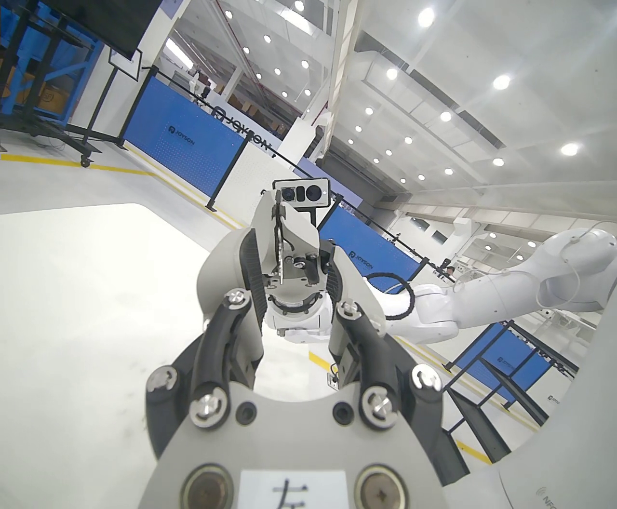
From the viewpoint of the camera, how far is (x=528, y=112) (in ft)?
8.847

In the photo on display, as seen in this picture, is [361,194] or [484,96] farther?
[361,194]

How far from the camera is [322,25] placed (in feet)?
11.881

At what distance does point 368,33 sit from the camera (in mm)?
3186

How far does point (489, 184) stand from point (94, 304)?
618.4 cm

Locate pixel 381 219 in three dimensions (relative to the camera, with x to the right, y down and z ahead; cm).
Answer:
(238.9, -105.5, 678.5)

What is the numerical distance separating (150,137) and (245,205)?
5.323ft

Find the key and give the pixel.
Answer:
[279, 232]

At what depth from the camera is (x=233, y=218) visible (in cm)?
339.4

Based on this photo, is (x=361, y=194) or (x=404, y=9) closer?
(x=404, y=9)

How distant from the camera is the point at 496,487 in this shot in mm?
262

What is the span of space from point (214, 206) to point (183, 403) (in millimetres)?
3577

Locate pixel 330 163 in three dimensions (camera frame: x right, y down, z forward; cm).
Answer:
(87.3, -262.9, 661.5)

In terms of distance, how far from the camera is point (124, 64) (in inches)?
87.08

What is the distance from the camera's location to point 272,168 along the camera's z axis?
3.152m

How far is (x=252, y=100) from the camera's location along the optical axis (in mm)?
6121

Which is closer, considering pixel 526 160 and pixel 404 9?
pixel 404 9

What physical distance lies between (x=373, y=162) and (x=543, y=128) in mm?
4125
